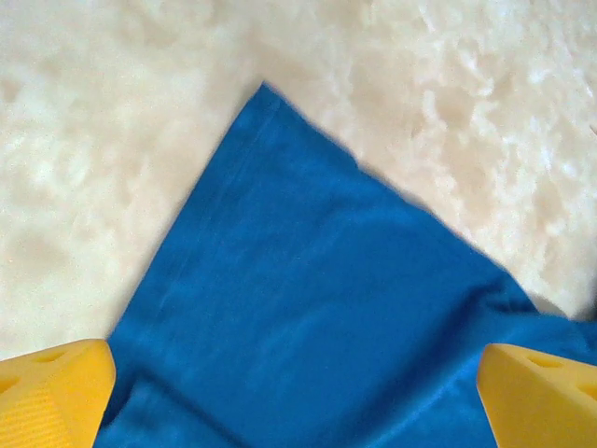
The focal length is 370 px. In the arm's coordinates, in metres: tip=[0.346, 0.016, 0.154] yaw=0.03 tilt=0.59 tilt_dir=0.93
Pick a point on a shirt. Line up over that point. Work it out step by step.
Shirt: pixel (308, 308)
Going straight down, the gripper lands at: (206, 283)
Error right in the image ≈ 0.066 m
Error up in the image ≈ -0.020 m
Image right, in the arm's axes = (cos(yaw), sin(yaw)) = (cos(0.03), sin(0.03)) = (1.000, 0.030)
Image up, in the arm's axes = (-sin(yaw), cos(yaw)) = (-0.030, 1.000)
Move = error right * image right + error up * image up = 0.066 * (1.000, 0.030) + (-0.020) * (-0.030, 1.000) = (0.067, -0.018) m
New position = tip + move = (0.346, 0.016) + (0.067, -0.018) = (0.413, -0.002) m
Length of the move = sqrt(0.067^2 + (-0.018)^2) = 0.069 m
Lined up before the move (within 0.02 m)? 0.069 >= 0.02, so no
